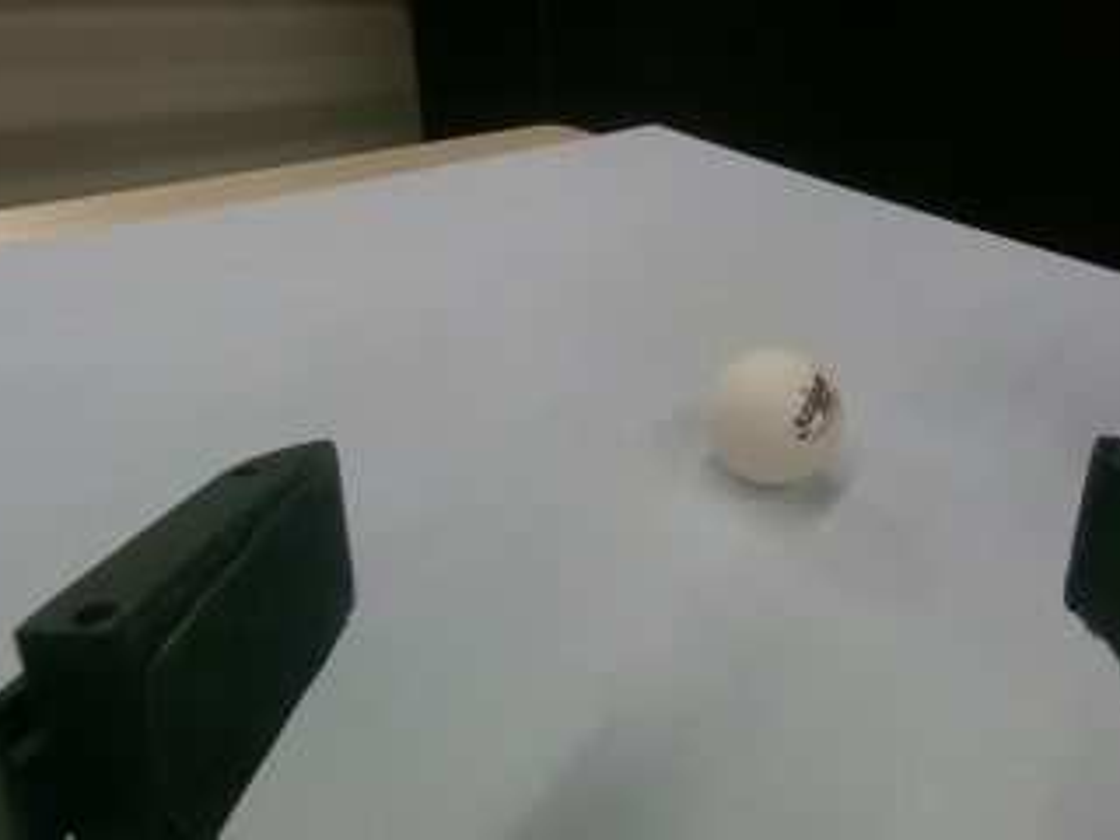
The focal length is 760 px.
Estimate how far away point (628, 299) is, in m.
0.32
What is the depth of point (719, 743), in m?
0.16
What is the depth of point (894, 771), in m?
0.16
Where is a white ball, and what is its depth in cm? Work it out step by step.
Pixel: (775, 411)
Opposite edges: (775, 348), (775, 484)
Apparent span = 484 - 348 = 136 px
True span ≈ 3.8 cm
Depth = focal length × true span / apparent span = 760 × 3.8 / 136 = 21.2 cm
